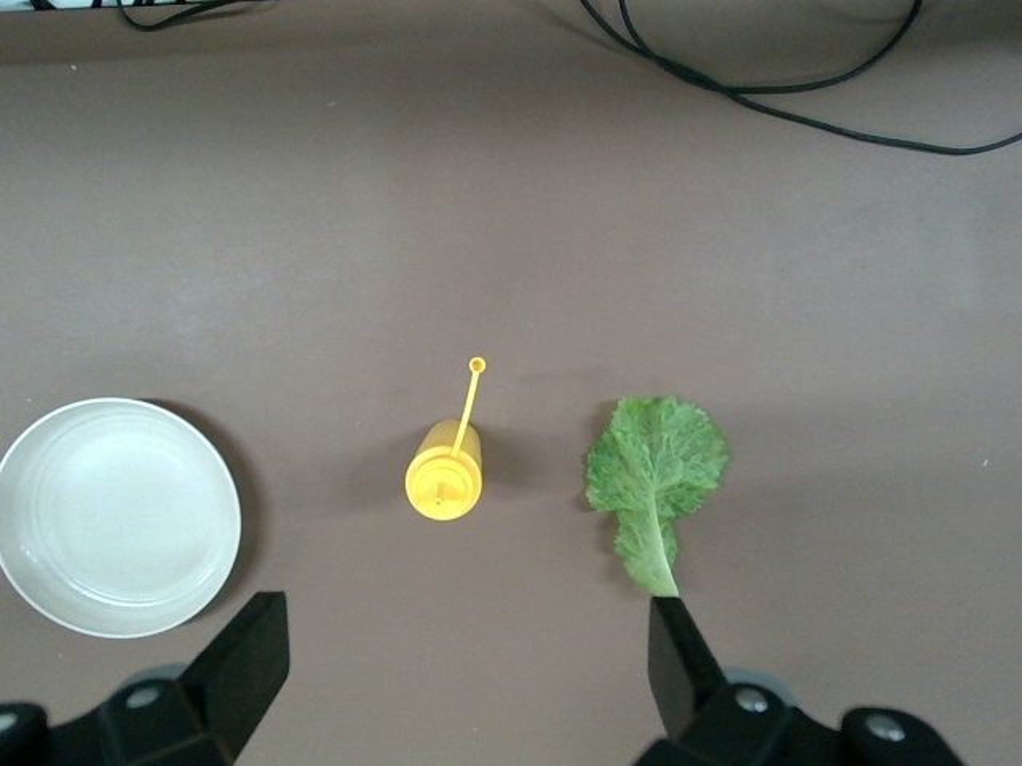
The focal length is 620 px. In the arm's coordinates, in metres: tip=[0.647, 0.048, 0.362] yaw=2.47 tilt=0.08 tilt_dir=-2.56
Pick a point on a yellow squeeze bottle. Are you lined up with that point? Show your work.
Yellow squeeze bottle: at (444, 471)
Spot straight below the gripper: (488, 438)
Error right in the image ~ -0.025 m
Error up in the image ~ -0.001 m
Image right, in the arm's axes = (cos(yaw), sin(yaw)) = (cos(2.47), sin(2.47)) = (-0.783, 0.622)
Image up, in the arm's axes = (-sin(yaw), cos(yaw)) = (-0.622, -0.783)
Move = error right * image right + error up * image up = -0.025 * (-0.783, 0.622) + (-0.001) * (-0.622, -0.783) = (0.020, -0.015) m
Goal = tip + move = (0.647, 0.048) + (0.020, -0.015) = (0.667, 0.033) m
Length of the move = sqrt(0.020**2 + (-0.015)**2) = 0.025 m
Lined up (within 0.02 m)? 0.025 >= 0.02, so no
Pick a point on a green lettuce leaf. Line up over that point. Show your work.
Green lettuce leaf: at (658, 461)
Spot straight below the gripper: (488, 438)
Error right in the image ~ 0.142 m
Error up in the image ~ -0.019 m
Image right, in the arm's axes = (cos(yaw), sin(yaw)) = (cos(2.47), sin(2.47)) = (-0.783, 0.622)
Image up, in the arm's axes = (-sin(yaw), cos(yaw)) = (-0.622, -0.783)
Move = error right * image right + error up * image up = 0.142 * (-0.783, 0.622) + (-0.019) * (-0.622, -0.783) = (-0.099, 0.103) m
Goal = tip + move = (0.647, 0.048) + (-0.099, 0.103) = (0.548, 0.151) m
Length of the move = sqrt((-0.099)**2 + 0.103**2) = 0.143 m
Already lined up (within 0.02 m)? 0.143 >= 0.02, so no
